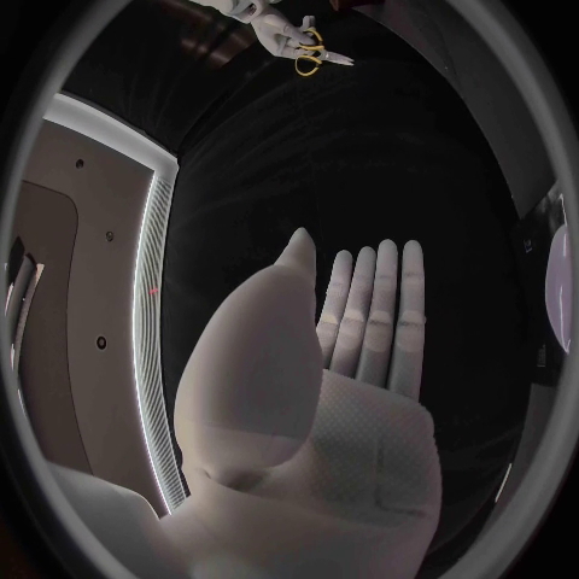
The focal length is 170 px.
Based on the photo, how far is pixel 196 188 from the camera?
35.31 inches

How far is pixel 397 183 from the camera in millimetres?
381

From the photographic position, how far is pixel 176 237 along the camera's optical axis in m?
0.970

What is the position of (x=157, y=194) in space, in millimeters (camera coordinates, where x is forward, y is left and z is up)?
(993, 1086, 618)

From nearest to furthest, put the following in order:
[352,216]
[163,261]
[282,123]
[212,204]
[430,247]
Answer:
[430,247] < [352,216] < [282,123] < [212,204] < [163,261]

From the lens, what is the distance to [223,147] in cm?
78.7

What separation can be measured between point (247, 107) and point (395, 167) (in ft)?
2.844

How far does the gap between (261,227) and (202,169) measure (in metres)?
0.717

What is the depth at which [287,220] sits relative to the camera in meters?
0.544

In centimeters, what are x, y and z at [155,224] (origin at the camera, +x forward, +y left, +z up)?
(99.4, 106.7, 40.6)

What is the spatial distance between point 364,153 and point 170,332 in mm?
1311

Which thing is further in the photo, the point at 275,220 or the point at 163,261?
the point at 163,261

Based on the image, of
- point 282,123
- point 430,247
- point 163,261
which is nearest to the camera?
point 430,247

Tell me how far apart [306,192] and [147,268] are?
1.228m

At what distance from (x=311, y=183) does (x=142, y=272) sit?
1264mm

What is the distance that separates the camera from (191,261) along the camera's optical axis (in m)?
0.840

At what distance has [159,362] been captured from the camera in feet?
3.292

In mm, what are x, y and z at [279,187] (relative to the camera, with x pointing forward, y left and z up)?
(571, 42, 306)

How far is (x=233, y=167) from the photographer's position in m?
0.718

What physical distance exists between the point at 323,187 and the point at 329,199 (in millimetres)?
44

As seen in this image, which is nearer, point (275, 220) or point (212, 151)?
point (275, 220)

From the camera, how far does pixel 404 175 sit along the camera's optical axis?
1.214 ft
